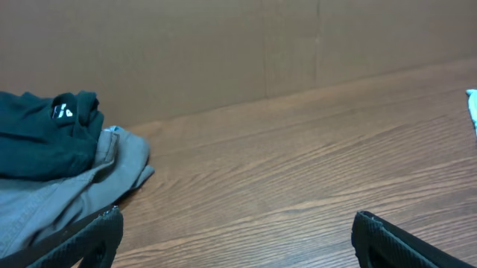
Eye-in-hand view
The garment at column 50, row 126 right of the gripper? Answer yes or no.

No

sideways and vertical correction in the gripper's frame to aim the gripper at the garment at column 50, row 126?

Left by 27.4 centimeters and down by 7.1 centimeters

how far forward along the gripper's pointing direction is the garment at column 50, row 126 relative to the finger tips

24.6 centimeters

